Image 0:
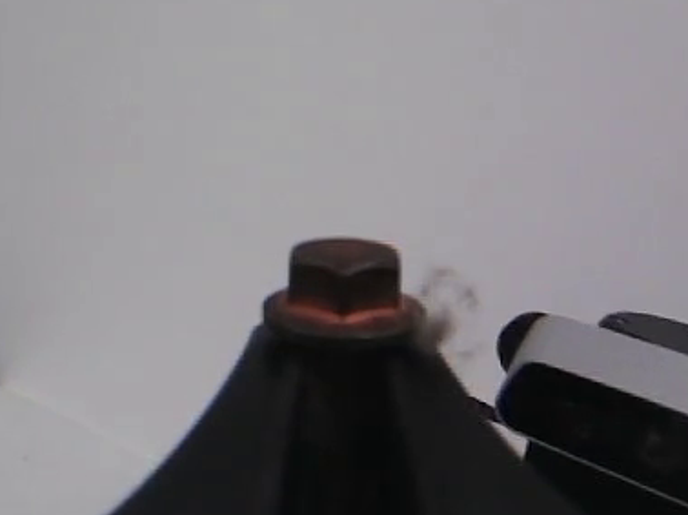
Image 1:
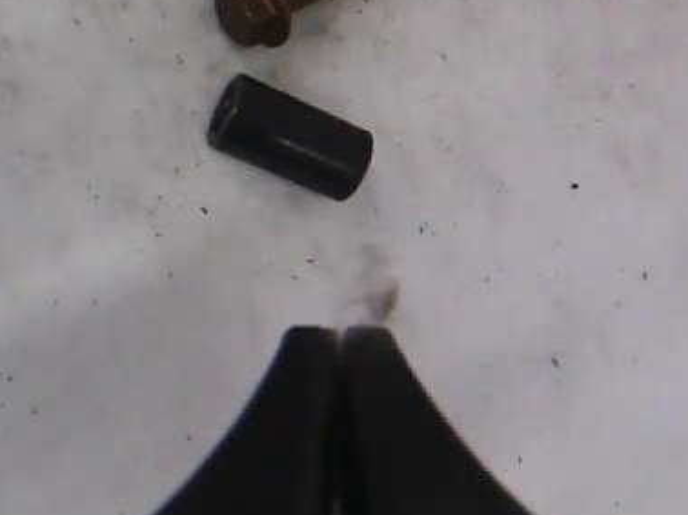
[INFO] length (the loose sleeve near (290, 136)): 4cm
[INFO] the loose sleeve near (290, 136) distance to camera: 19cm
